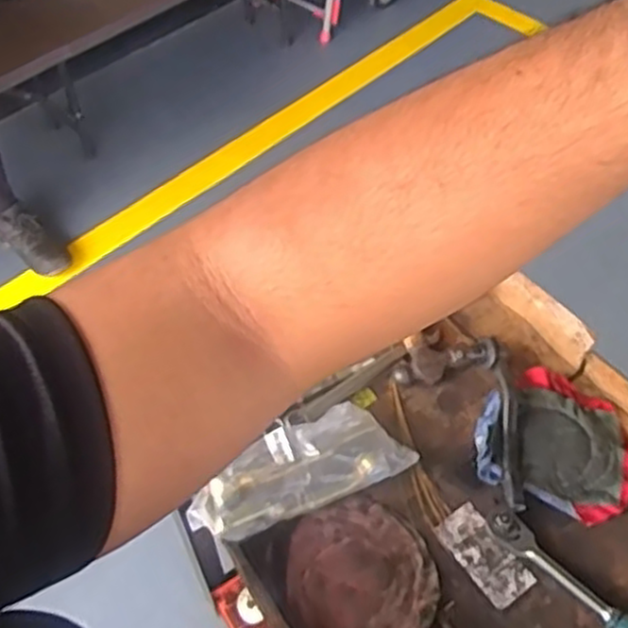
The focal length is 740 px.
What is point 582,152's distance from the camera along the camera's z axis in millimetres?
249

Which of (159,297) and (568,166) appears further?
(159,297)

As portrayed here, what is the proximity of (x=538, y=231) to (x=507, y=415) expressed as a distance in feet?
1.921

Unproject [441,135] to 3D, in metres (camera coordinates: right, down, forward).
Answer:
(0.045, -0.063, 0.260)

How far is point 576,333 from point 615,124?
0.650 meters

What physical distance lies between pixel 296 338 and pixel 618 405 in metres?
0.657

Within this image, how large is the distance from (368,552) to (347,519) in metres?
0.039

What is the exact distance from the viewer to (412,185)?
0.857 ft

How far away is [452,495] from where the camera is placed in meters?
0.800

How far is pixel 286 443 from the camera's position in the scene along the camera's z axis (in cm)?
78.2

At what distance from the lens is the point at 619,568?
745 mm

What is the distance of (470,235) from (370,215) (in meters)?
0.037

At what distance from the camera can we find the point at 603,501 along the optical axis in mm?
777

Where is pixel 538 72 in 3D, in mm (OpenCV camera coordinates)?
(78, -84, 252)

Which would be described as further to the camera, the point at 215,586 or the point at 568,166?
the point at 215,586

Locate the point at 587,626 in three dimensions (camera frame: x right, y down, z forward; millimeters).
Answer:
(263, 300, 718)

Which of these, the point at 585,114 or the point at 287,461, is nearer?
the point at 585,114

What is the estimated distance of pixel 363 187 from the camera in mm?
267

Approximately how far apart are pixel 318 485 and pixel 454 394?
204 millimetres

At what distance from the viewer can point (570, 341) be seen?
2.825 ft

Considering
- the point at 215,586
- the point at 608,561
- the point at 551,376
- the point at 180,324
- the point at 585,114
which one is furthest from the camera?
the point at 215,586

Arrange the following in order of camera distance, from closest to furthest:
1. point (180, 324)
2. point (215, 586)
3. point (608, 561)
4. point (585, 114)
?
point (585, 114) < point (180, 324) < point (608, 561) < point (215, 586)

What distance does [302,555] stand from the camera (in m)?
0.750
